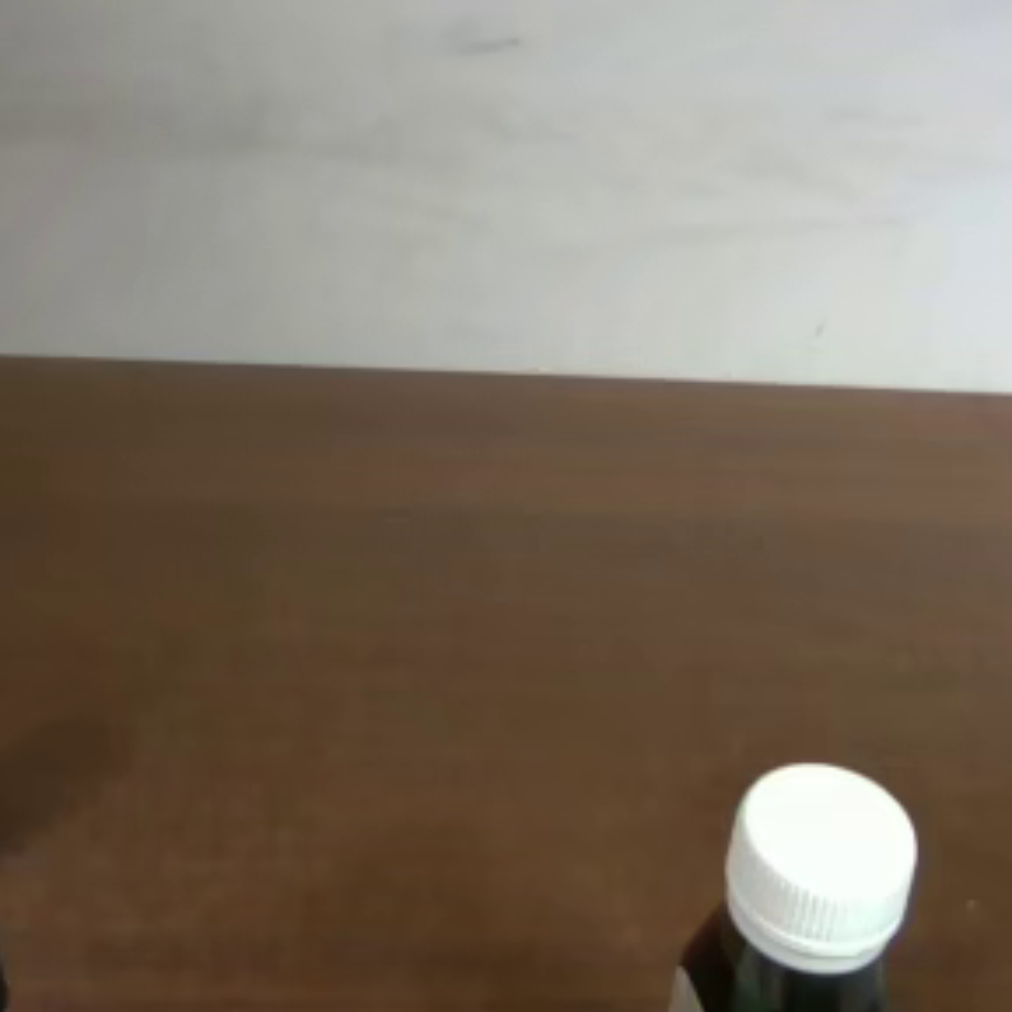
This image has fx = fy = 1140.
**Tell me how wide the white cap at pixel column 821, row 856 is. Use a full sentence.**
The width across the white cap at pixel column 821, row 856 works out to 0.028m.

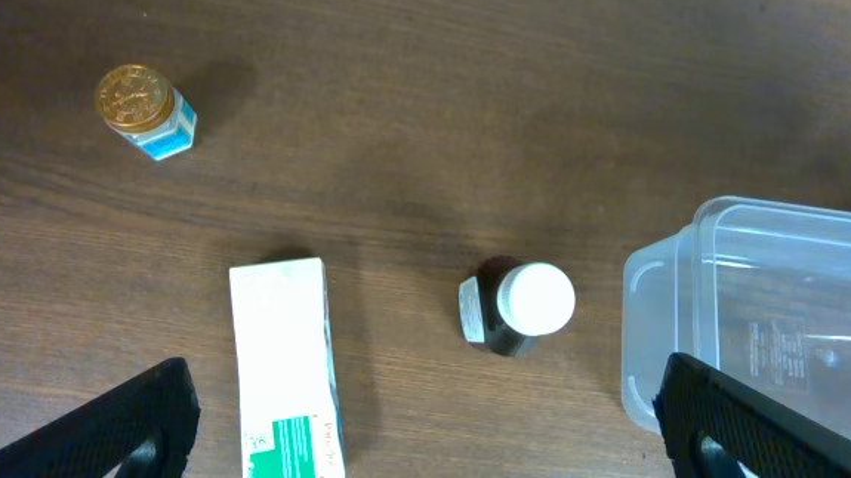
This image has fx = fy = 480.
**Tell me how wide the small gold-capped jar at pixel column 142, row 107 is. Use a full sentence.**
The width across the small gold-capped jar at pixel column 142, row 107 works out to 0.039m.

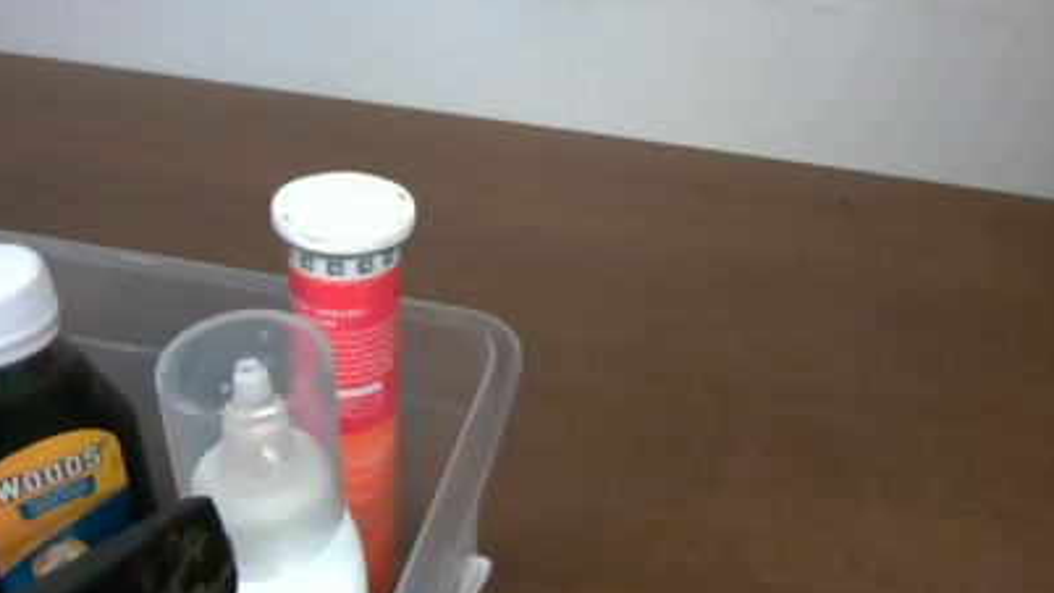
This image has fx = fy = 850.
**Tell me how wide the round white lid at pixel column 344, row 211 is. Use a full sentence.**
The width across the round white lid at pixel column 344, row 211 works out to 0.034m.

